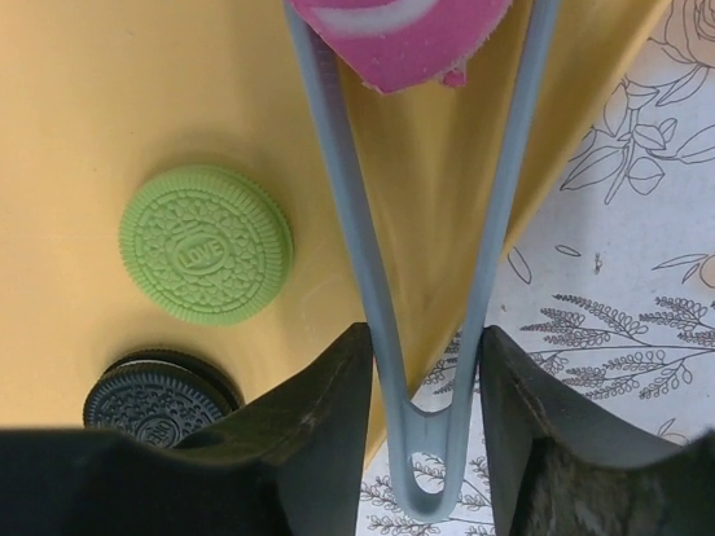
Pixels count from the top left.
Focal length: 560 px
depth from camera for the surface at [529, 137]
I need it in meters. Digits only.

0.135

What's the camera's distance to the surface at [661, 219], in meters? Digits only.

0.140

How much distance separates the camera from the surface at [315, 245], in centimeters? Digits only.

15.6

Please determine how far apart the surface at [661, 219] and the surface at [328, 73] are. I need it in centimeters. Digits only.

9.3

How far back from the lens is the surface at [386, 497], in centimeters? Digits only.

19.2

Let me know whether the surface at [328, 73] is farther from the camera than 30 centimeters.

No

